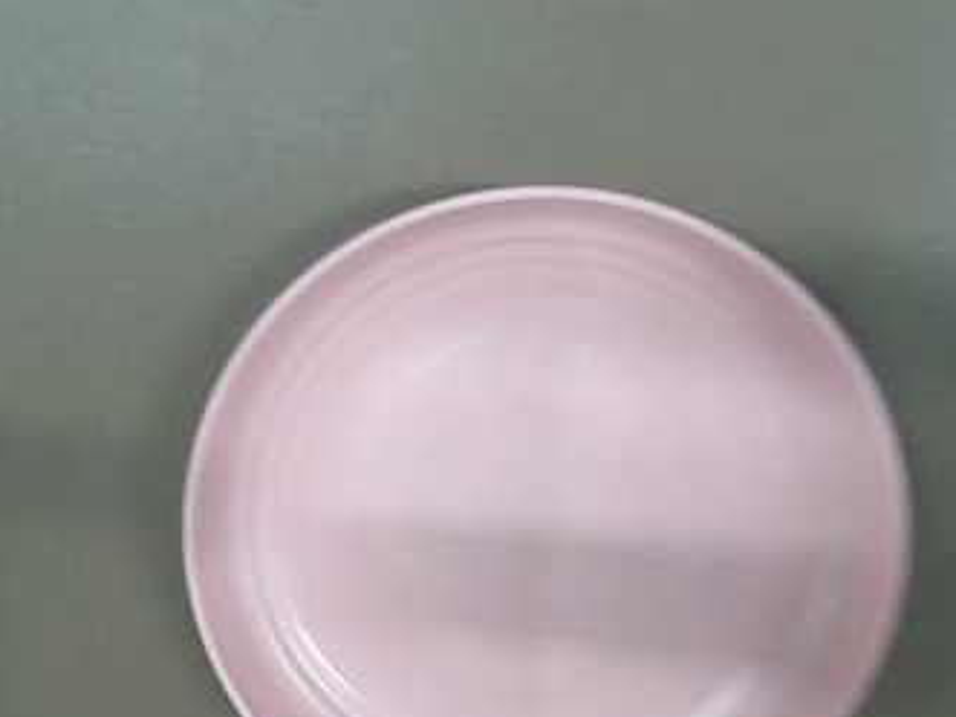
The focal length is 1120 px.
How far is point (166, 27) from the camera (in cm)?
30.6
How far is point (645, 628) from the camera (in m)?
0.336
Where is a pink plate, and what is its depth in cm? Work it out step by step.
Location: (547, 504)
Edges: (186, 529), (908, 529)
Size in pixels = 908 - 186 = 722 px
True size ≈ 20.2 cm
Depth = focal length * true size / size in pixels = 1120 * 20.2 / 722 = 31.3 cm
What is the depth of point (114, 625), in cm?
34.4
